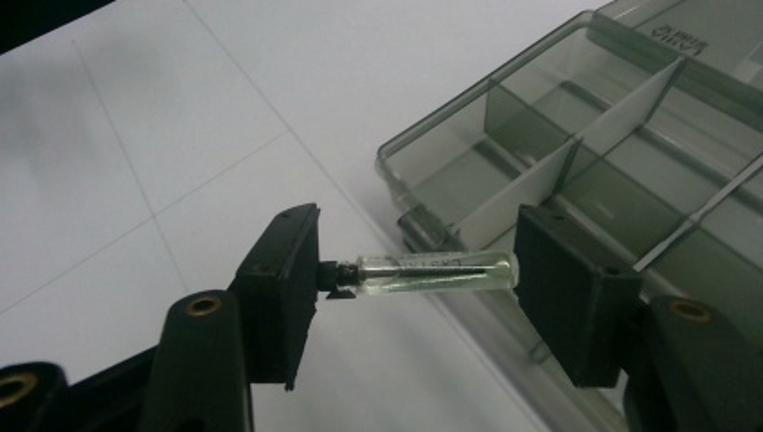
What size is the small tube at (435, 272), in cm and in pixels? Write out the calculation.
Physical span ≈ 3.7 cm
Opposite edges: (344, 276), (517, 269)
Span in pixels = sqrt((517 - 344)^2 + (276 - 269)^2) = 173 px
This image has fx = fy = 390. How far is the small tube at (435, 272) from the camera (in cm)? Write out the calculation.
Depth = focal length * physical span / span in pixels = 390 * 3.7 / 173 = 8.3 cm
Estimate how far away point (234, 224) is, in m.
0.211
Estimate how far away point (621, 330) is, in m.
0.067
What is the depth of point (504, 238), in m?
0.180
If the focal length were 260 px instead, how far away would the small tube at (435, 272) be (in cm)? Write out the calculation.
Depth = focal length * physical span / span in pixels = 260 * 3.7 / 173 = 5.6 cm
